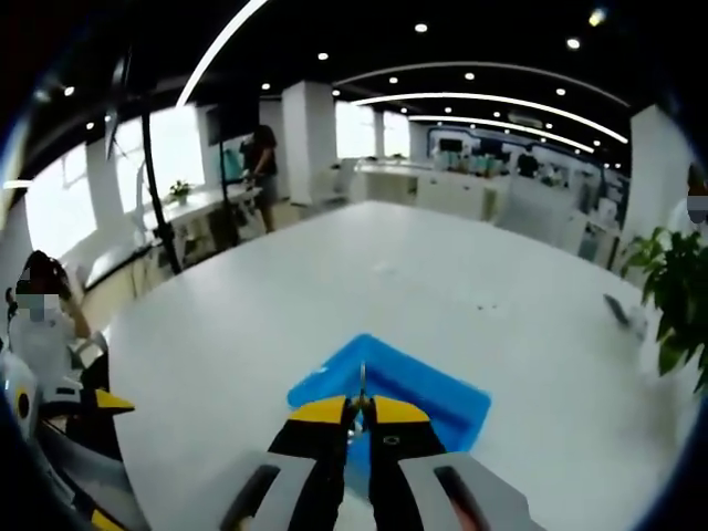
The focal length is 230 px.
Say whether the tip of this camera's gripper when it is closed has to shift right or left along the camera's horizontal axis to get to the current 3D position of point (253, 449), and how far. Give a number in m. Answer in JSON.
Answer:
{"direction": "left", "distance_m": 0.117}

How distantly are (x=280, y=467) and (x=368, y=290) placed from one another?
404mm

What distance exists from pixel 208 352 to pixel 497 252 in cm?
72.8

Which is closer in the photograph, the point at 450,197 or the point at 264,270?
the point at 264,270

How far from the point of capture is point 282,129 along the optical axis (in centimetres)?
359.2

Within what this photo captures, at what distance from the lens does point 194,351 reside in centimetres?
30.7

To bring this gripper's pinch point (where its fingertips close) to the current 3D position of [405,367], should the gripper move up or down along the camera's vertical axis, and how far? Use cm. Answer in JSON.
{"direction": "down", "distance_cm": 3.3}

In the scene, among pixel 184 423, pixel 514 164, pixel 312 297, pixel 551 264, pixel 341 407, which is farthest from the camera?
pixel 514 164

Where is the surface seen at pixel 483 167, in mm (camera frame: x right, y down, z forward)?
(2651, -2406, 3982)

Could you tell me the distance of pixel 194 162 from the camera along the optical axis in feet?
9.516

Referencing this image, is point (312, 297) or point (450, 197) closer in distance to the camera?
point (312, 297)

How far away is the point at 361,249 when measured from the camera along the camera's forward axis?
0.612m

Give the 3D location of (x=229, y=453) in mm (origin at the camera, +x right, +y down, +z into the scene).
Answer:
(-141, 189, 180)

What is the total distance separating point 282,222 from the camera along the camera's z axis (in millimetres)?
3210

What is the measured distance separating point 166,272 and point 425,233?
1.936 m

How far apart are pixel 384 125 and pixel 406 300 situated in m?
5.860

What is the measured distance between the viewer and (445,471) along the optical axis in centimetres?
4.7

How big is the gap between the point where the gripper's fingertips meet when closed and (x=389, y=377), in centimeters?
15.7

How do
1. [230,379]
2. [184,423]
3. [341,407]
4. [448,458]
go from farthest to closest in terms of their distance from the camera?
[230,379]
[184,423]
[341,407]
[448,458]

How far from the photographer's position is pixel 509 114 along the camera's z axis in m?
3.069

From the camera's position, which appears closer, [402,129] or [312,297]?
[312,297]

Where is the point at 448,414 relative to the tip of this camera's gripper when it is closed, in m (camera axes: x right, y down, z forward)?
(0.098, 0.086, 0.094)

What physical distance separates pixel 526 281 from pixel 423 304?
295mm

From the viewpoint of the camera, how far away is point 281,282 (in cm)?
48.1

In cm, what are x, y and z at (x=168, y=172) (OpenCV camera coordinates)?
(-308.6, -180.7, 259.2)

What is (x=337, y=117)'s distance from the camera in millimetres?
3860

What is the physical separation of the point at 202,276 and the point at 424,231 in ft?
2.182
